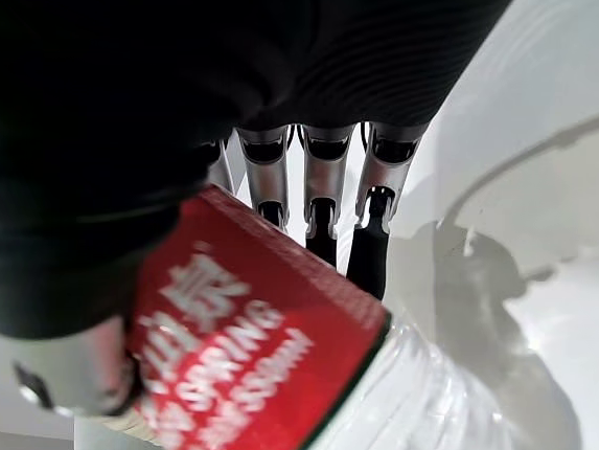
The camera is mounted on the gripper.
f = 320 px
From where this photo was taken, how far away is the bottle at pixel (x=258, y=358) in cm? Number only. Answer: 6.3
From the camera, how far is the spot at pixel (x=154, y=400) in cm? Number only. Answer: 6.6
Distance of the spot at pixel (x=551, y=52) from the lens in cm? Number only. Answer: 13.4
Give me the range from the camera to the spot at pixel (x=325, y=325). Answer in cm. Number only. Answer: 6.8
How far is the bottle at pixel (x=258, y=358) located from the spot at pixel (x=530, y=144) in cm? Number only. Answer: 14.4
what is distance between the spot at pixel (x=376, y=262) and the spot at pixel (x=154, y=400)
Answer in cm. Number only. Answer: 9.2
distance from camera to the spot at pixel (x=262, y=356) in cm? Number only. Answer: 6.3
